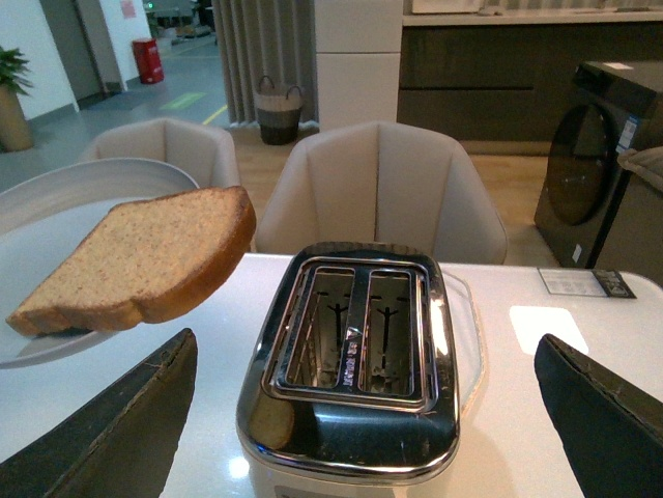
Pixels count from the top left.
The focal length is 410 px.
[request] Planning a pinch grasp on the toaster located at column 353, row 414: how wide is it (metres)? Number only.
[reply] 0.151
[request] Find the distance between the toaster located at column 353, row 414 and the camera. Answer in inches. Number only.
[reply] 10.6
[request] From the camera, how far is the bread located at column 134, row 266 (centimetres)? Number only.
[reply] 23.8
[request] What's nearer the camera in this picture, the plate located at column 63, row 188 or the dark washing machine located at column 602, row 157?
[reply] plate
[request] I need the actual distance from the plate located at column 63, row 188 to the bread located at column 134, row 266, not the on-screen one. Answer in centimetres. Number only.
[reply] 17.5
